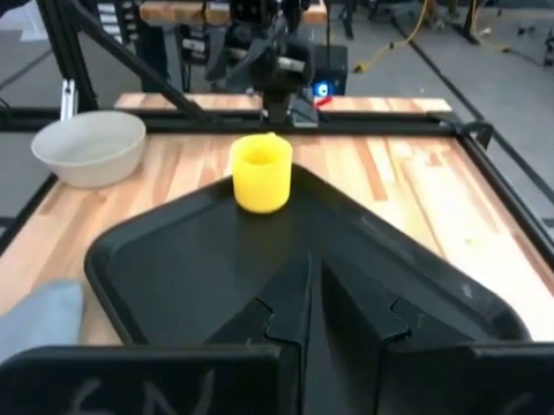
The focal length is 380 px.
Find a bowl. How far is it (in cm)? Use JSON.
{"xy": [88, 145], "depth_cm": 65.8}
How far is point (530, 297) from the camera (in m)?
0.458
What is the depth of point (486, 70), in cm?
332.9
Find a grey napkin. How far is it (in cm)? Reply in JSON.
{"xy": [39, 323], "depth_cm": 37.5}
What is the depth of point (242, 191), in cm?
54.7
